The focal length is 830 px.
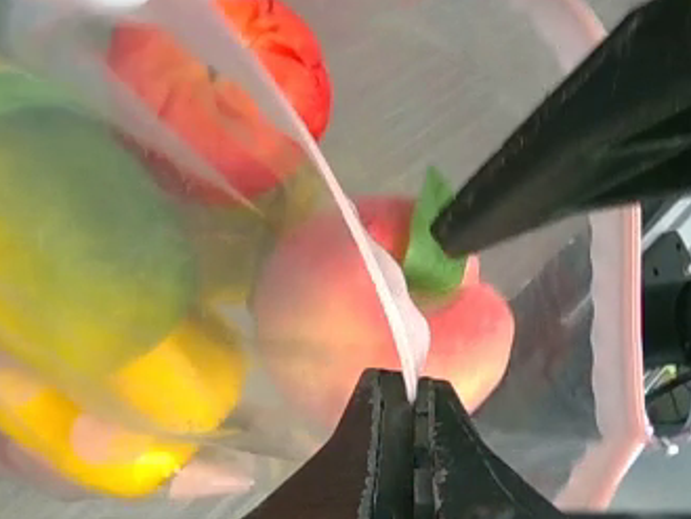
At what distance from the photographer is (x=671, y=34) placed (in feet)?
0.380

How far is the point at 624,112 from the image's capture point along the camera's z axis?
12.6 cm

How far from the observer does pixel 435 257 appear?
198mm

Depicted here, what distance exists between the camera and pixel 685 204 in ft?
2.290

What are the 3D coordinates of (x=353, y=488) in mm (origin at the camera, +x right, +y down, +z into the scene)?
(1, 26, 92)

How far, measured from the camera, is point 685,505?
645mm

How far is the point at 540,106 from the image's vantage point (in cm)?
13.8

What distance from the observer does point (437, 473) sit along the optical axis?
0.315 feet

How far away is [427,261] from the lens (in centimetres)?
19.9

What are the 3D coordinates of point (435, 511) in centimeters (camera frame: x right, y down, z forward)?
(0.9, 2.6, 8.4)

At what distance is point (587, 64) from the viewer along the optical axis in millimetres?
129
